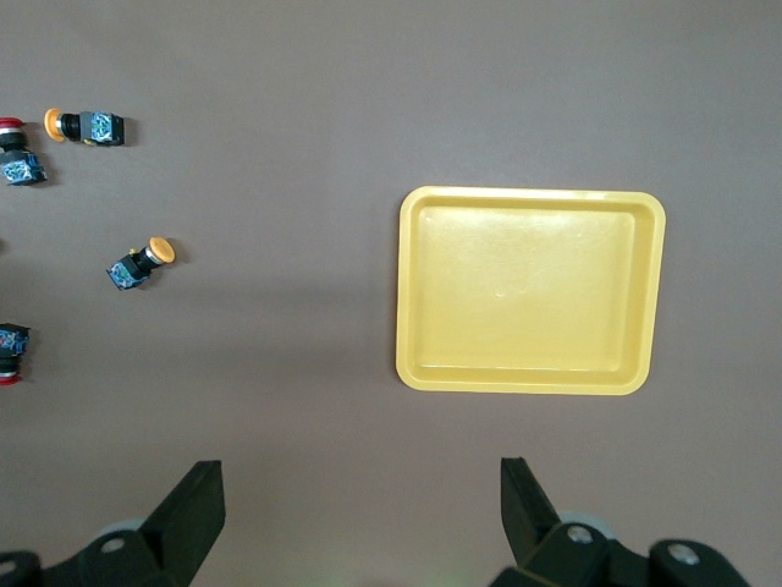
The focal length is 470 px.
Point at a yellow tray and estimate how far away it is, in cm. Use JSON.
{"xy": [528, 286], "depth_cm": 63.1}
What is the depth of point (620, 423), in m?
0.657
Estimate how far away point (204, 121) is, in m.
0.604
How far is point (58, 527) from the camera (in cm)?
69.6
